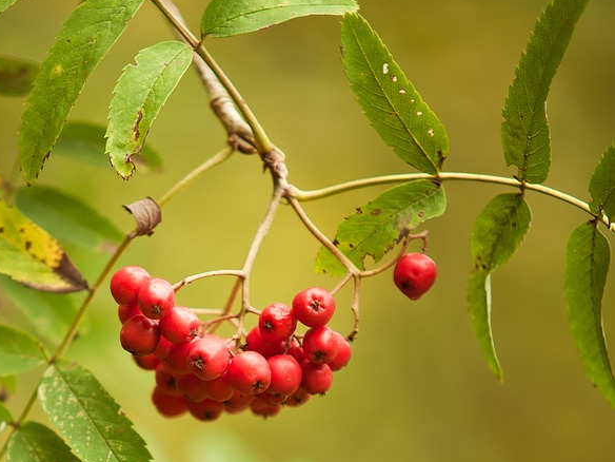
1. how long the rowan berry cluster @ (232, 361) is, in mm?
About 49mm, I think.
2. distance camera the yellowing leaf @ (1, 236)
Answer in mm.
The depth is 290mm.
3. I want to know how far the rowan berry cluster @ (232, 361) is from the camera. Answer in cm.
I'd say 26.5cm.
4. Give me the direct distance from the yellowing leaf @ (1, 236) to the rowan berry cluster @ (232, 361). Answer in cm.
Around 6.5cm.
